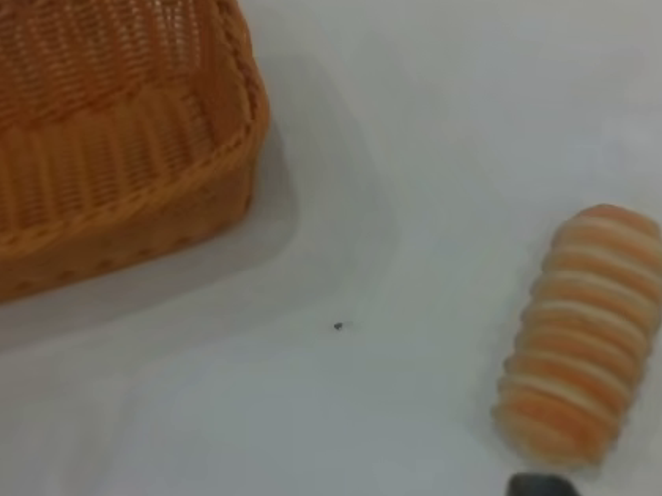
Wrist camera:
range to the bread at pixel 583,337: 0.468 m.
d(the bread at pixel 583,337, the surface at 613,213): 0.083 m.
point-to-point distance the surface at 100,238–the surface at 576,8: 0.355 m.
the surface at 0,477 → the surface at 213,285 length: 0.159 m.
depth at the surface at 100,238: 0.516 m.
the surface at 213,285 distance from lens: 0.566 m.
